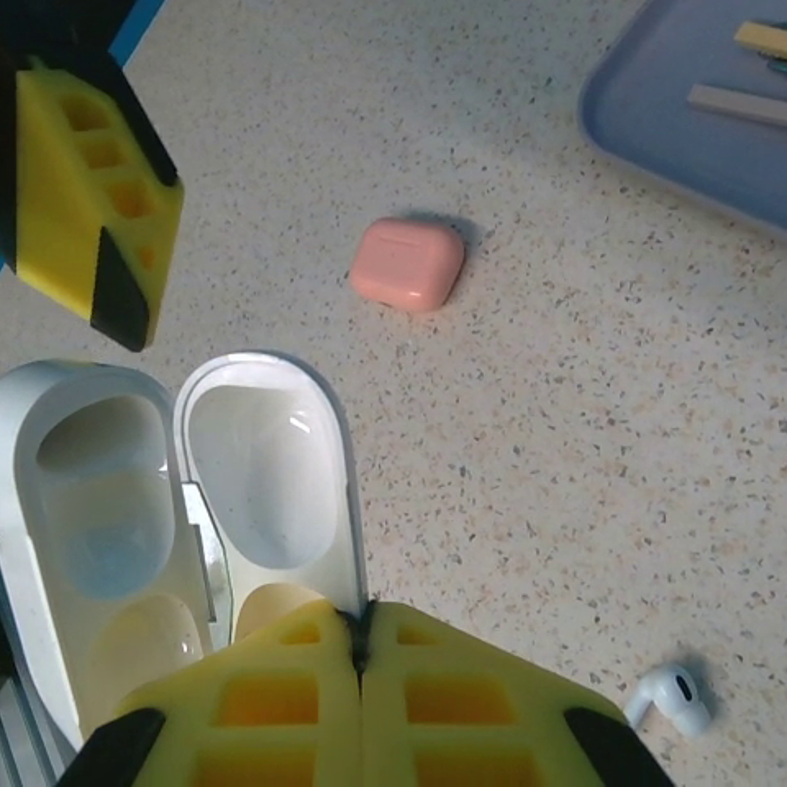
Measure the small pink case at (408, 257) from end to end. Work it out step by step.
True size ≈ 4.3 cm
Endpoints: (395, 305), (419, 221)
Size in the image = √((419 - 395)² + (305 - 221)²) = 87 px
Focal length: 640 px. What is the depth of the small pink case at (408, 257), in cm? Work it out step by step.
Distance = focal length · true size / size in the image = 640 · 4.3 / 87 = 31.6 cm
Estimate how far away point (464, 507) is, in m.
0.284
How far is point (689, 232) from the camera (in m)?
0.261
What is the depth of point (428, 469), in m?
0.299
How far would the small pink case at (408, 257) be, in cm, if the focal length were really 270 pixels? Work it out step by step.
Distance = focal length · true size / size in the image = 270 · 4.3 / 87 = 13.3 cm
